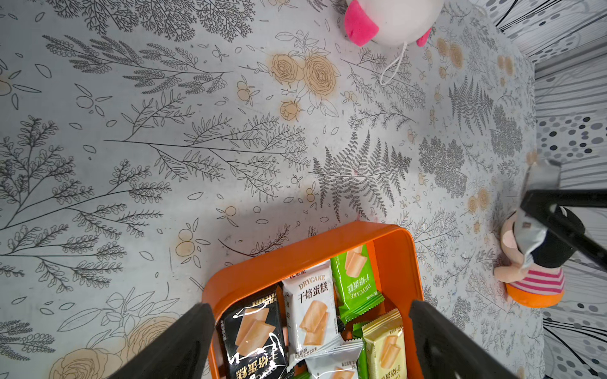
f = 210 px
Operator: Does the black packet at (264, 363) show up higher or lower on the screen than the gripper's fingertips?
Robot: lower
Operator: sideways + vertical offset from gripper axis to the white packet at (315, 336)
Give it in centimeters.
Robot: right by 0.6 centimeters and down by 9.0 centimeters
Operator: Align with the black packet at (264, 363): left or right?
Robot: left
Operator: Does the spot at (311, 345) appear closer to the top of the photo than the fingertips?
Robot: no
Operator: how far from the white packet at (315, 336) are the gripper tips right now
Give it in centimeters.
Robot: ~10.0 centimeters
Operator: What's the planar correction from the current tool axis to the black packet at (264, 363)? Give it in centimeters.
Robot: left by 3.2 centimeters and down by 9.0 centimeters
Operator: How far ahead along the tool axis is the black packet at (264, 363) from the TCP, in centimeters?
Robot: ~2.4 centimeters
